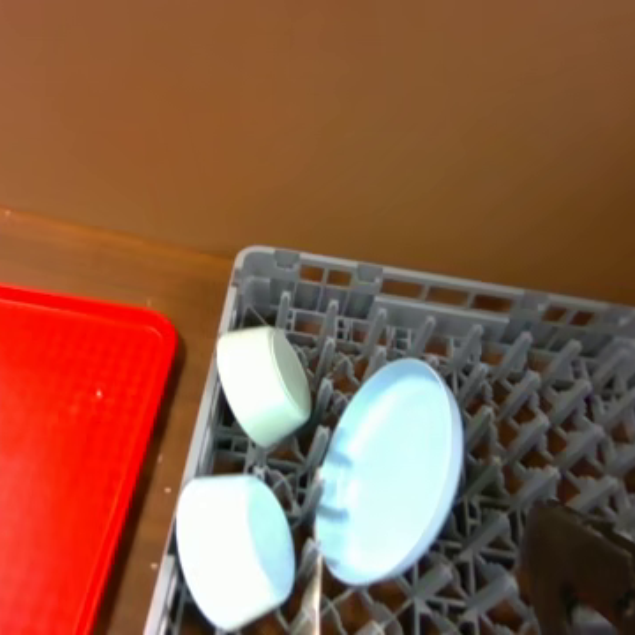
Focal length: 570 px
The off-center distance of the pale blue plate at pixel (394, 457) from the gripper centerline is 12.3 centimetres right.
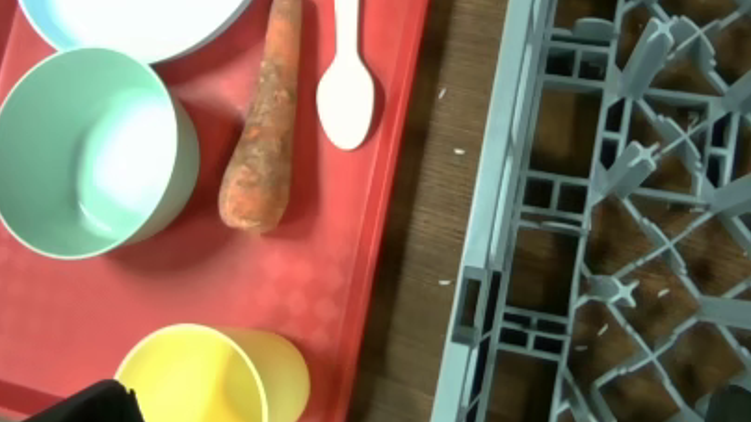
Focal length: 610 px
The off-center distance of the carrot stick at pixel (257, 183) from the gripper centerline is 8.6 centimetres left.
